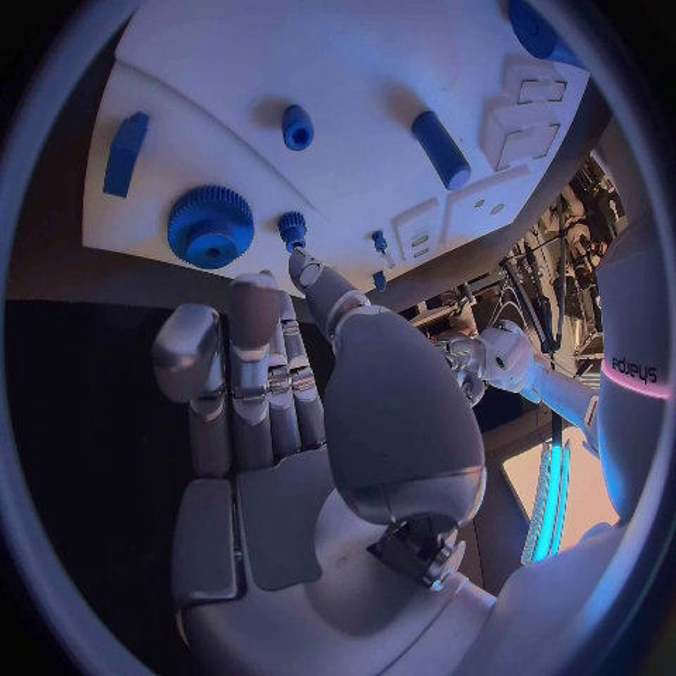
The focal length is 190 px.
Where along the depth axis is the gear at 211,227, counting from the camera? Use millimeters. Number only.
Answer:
94
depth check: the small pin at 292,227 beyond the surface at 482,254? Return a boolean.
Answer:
false
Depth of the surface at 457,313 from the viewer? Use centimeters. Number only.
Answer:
145.7
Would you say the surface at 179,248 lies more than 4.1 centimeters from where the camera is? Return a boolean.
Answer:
true
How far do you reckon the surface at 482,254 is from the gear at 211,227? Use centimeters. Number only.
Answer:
51.6
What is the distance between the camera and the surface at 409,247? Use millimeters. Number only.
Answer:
224
